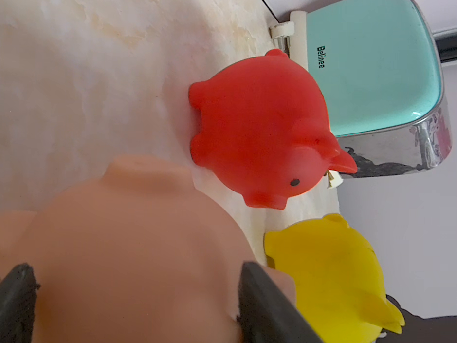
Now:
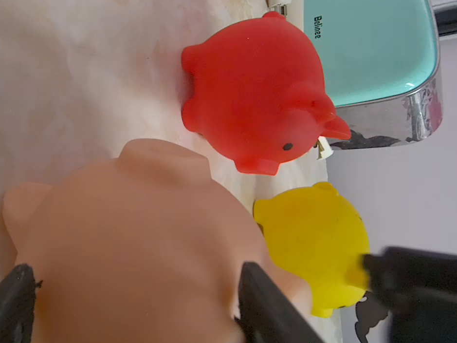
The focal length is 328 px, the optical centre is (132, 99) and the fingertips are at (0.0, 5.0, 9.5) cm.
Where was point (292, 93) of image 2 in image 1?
[296, 130]
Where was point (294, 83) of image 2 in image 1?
[298, 120]
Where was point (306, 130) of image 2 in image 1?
[312, 165]
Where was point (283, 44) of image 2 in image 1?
[285, 81]
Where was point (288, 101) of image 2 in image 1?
[293, 137]
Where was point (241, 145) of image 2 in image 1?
[248, 180]
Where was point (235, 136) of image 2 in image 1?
[242, 170]
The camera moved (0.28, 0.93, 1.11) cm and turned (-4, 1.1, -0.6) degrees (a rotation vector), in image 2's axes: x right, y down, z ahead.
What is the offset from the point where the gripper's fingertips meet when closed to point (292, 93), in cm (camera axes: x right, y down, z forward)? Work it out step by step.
Match in image 1: (296, 130)
Lens distortion: small, but non-square pixels can throw off triangulation
Depth ≈ 22.4 cm
Right of the camera = (x − centre x) × depth ÷ focal length = (292 − 132) × 22.4 ÷ 328 = 10.9 cm
Down from the camera = (y − centre y) × depth ÷ focal length = (93 − 99) × 22.4 ÷ 328 = -0.4 cm
Offset = (right, down, depth) − fingertips = (10.9, -0.4, 22.4) − (0.0, 5.0, 9.5) = (10.9, -5.4, 12.9) cm
Between the fingers? no
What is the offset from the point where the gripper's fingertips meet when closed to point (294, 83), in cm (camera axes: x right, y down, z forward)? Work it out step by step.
Match in image 1: (298, 120)
Lens distortion: small, but non-square pixels can throw off triangulation
Depth ≈ 22.7 cm
Right of the camera = (x − centre x) × depth ÷ focal length = (294 − 132) × 22.7 ÷ 328 = 11.2 cm
Down from the camera = (y − centre y) × depth ÷ focal length = (83 − 99) × 22.7 ÷ 328 = -1.1 cm
Offset = (right, down, depth) − fingertips = (11.2, -1.1, 22.7) − (0.0, 5.0, 9.5) = (11.2, -6.1, 13.2) cm
Between the fingers? no
